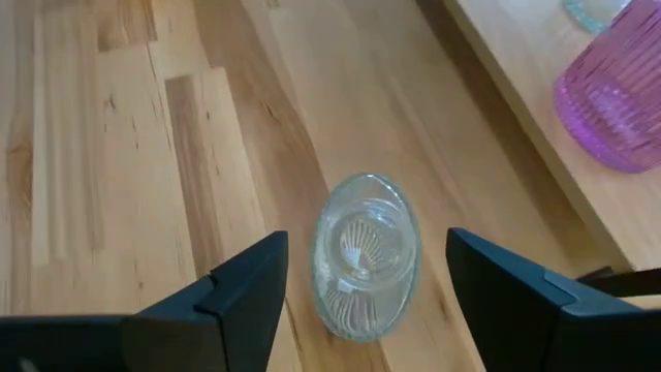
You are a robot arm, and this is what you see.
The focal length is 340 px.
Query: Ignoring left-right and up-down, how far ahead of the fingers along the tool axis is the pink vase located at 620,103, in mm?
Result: Approximately 66 mm.
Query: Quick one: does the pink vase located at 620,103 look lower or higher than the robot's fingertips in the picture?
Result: Higher.
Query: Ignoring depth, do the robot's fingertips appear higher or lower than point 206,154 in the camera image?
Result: Lower.
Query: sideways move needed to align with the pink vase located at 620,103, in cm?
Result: Right by 12.4 cm.
